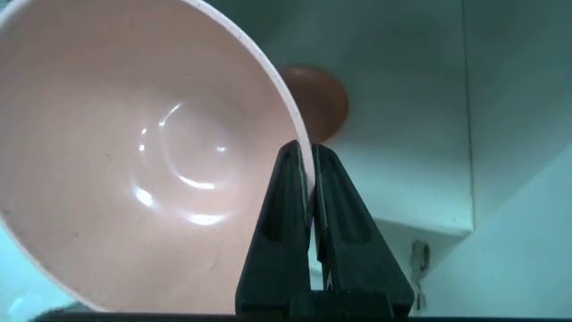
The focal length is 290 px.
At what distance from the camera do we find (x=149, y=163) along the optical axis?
0.187m

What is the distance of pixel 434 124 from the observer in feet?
1.145

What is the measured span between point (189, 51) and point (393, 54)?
1.240 feet

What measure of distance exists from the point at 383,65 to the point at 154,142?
1.174 feet

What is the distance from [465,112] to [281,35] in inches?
12.85

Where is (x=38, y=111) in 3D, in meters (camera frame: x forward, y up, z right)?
(0.150, 0.026, -0.130)

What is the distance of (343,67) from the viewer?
44.1 cm

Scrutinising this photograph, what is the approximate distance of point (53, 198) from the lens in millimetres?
160

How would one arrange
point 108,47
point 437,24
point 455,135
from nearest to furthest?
point 108,47 < point 455,135 < point 437,24

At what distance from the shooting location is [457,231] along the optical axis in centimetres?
26.3

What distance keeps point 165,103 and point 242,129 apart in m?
0.053

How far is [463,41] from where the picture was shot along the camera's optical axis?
0.433 m

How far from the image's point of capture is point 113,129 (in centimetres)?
17.5

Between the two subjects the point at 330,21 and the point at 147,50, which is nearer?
the point at 147,50

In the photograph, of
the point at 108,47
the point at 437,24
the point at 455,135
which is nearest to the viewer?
the point at 108,47

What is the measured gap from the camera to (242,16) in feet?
1.910

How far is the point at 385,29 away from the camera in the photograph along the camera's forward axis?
48.2 centimetres

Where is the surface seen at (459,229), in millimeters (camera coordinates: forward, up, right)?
(263, -62, 157)

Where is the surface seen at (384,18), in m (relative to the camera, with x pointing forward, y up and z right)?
(0.501, 0.248, 0.170)

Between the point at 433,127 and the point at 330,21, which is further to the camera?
the point at 330,21

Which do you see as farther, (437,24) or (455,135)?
(437,24)

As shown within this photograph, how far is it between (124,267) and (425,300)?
0.332m

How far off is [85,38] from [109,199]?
0.304 feet
